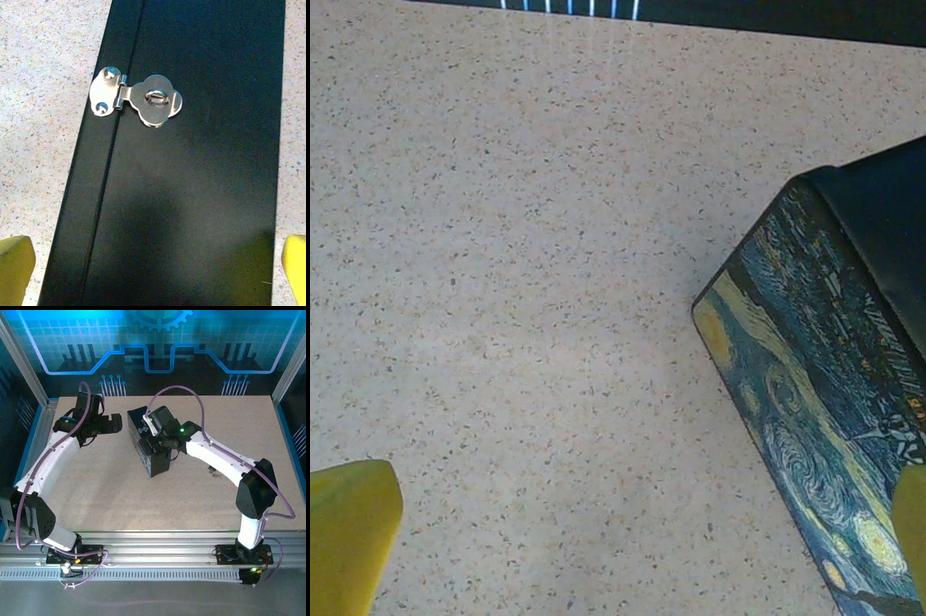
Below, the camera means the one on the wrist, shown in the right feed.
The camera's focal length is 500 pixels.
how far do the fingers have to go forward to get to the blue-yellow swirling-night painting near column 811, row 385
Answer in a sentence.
To be level with the blue-yellow swirling-night painting near column 811, row 385, the gripper must still advance 5.2 inches.
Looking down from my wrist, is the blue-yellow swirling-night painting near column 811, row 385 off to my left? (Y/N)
N.
